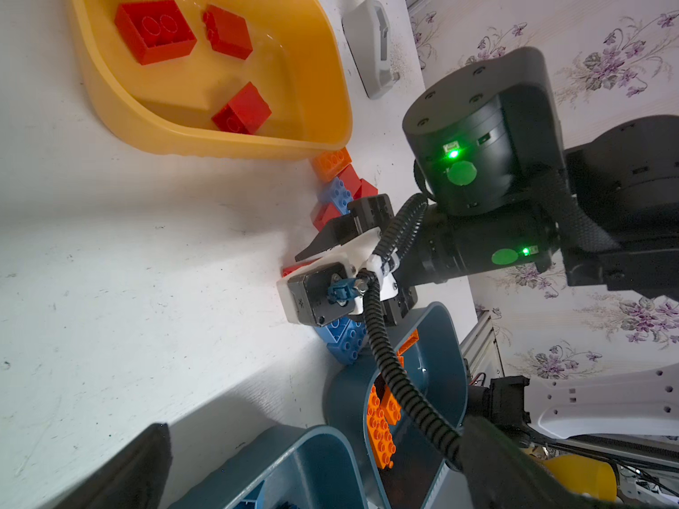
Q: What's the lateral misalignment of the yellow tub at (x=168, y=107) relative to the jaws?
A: 124 millimetres to the left
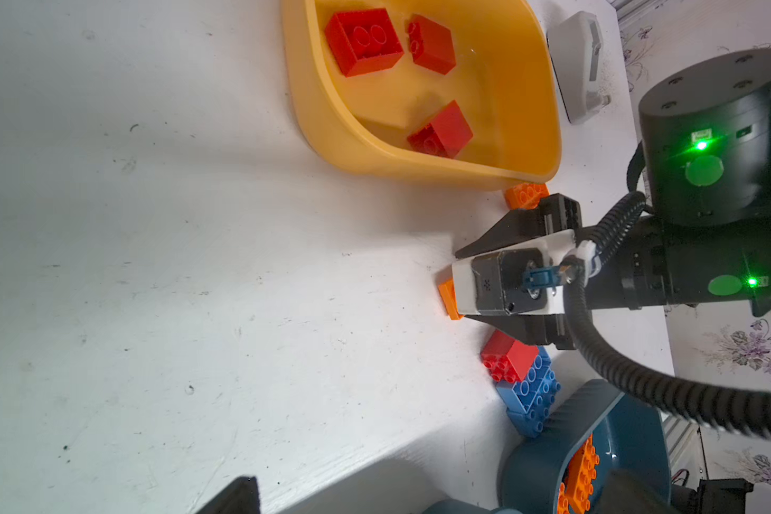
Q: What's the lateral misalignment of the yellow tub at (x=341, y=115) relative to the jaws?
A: 47 millimetres to the left
